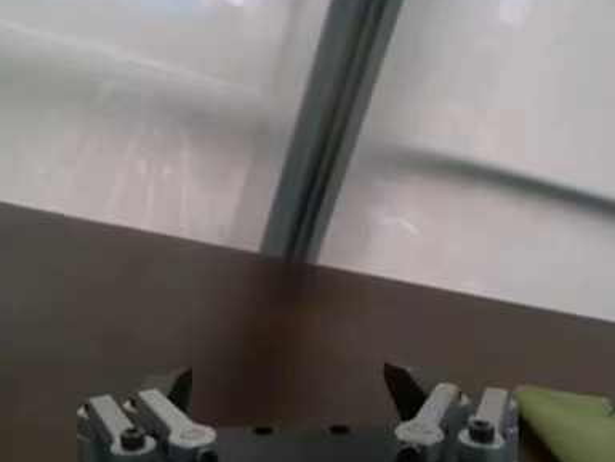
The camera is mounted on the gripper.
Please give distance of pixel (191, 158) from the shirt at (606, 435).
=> about 612 mm
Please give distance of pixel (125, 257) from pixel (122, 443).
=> about 429 mm
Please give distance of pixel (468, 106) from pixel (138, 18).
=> about 510 mm
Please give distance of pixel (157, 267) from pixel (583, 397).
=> about 467 mm
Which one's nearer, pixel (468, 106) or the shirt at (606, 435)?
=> the shirt at (606, 435)
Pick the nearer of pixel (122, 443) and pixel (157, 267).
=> pixel (122, 443)
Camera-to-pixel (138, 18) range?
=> about 693 mm
